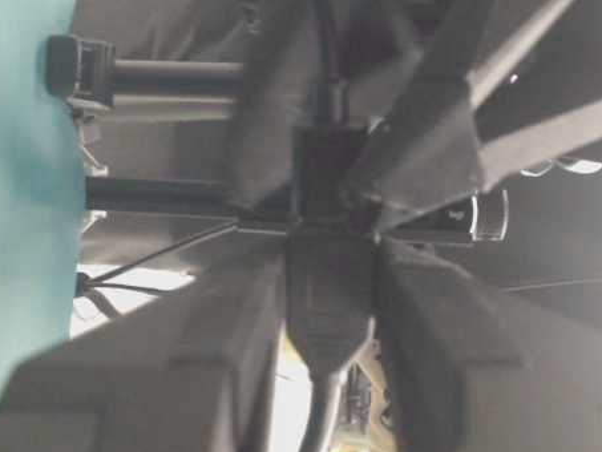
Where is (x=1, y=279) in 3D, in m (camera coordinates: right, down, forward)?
(-0.162, 0.029, 0.456)

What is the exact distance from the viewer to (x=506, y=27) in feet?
0.46

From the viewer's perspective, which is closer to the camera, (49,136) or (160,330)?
(160,330)

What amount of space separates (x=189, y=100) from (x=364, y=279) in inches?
16.47

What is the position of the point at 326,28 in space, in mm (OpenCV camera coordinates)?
(4, -33, 141)

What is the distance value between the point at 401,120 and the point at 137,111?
0.64 meters

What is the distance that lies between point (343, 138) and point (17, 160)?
349mm

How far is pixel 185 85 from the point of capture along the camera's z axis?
549 mm

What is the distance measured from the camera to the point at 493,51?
0.460 ft

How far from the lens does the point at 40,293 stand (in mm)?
501

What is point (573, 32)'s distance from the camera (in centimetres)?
17.2

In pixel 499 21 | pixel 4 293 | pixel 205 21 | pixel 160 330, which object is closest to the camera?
pixel 160 330

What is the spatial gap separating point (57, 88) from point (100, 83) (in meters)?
0.04

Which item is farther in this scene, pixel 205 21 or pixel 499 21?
pixel 205 21

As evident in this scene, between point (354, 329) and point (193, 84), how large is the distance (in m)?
0.41

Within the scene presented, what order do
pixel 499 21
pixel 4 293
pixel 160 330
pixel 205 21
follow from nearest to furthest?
1. pixel 160 330
2. pixel 499 21
3. pixel 4 293
4. pixel 205 21

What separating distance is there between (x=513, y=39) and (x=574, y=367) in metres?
0.07

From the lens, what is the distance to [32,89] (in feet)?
1.56

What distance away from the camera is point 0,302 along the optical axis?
456 millimetres

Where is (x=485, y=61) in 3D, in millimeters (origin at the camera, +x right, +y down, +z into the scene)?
(31, -27, 139)

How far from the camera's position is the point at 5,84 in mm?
446

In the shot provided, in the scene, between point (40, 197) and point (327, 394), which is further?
point (40, 197)

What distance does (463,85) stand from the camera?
138 mm
